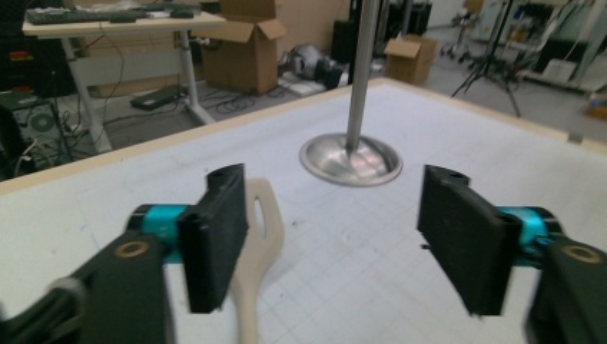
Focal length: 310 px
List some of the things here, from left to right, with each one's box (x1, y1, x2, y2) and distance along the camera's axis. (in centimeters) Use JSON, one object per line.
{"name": "white desk", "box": [0, 80, 607, 344], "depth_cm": 28.9}
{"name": "white desk", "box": [23, 13, 225, 152], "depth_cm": 163.9}
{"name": "black keyboard", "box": [26, 10, 147, 26], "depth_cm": 129.5}
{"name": "cardboard box", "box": [192, 0, 286, 95], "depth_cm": 228.7}
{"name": "beige slotted spatula", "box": [230, 178, 285, 344], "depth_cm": 30.8}
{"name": "metal ladle", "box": [299, 0, 402, 186], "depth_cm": 44.2}
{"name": "black computer tower", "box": [331, 20, 356, 63], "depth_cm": 317.3}
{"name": "cardboard box", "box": [385, 34, 437, 85], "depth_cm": 264.4}

